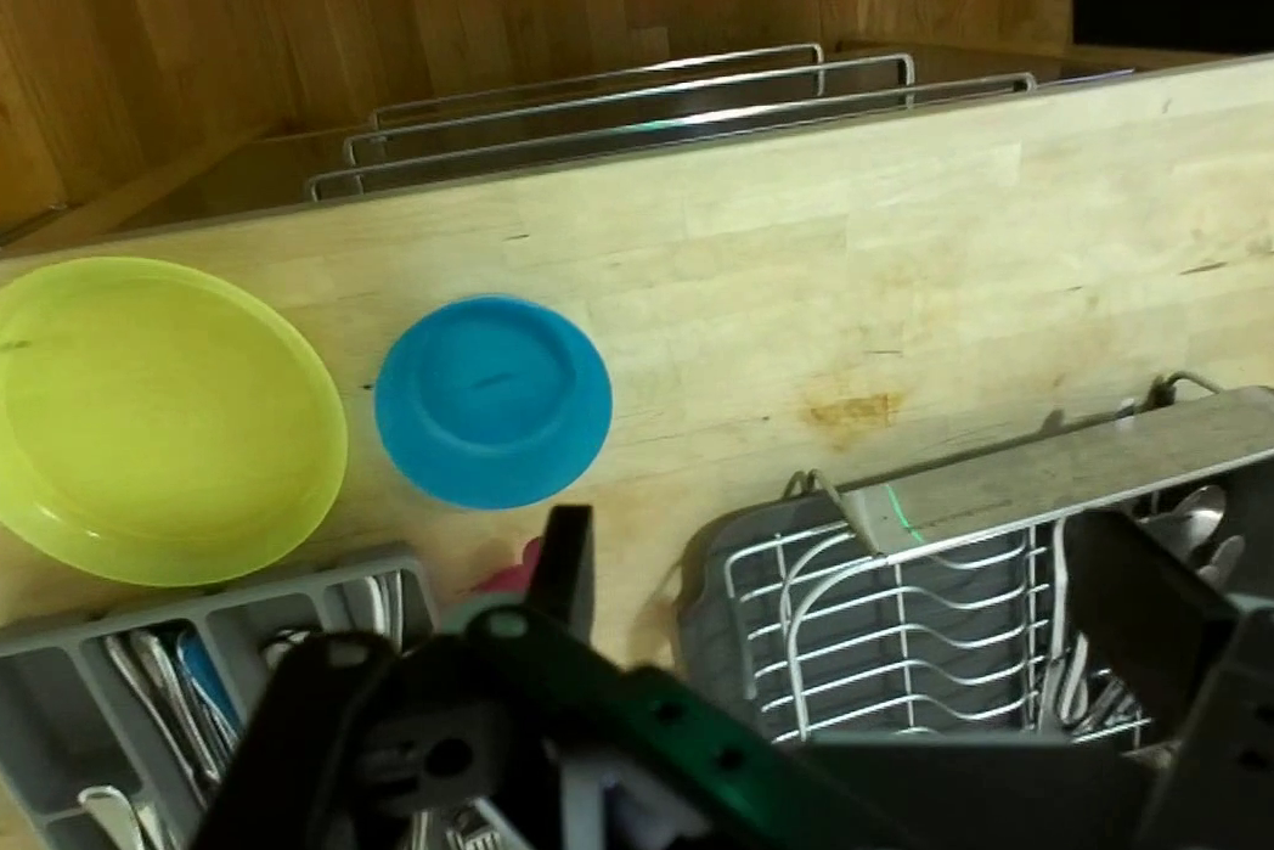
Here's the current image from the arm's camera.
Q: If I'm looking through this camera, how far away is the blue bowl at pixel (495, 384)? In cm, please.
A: 49.9cm
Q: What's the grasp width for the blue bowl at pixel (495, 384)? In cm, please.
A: 12.0cm
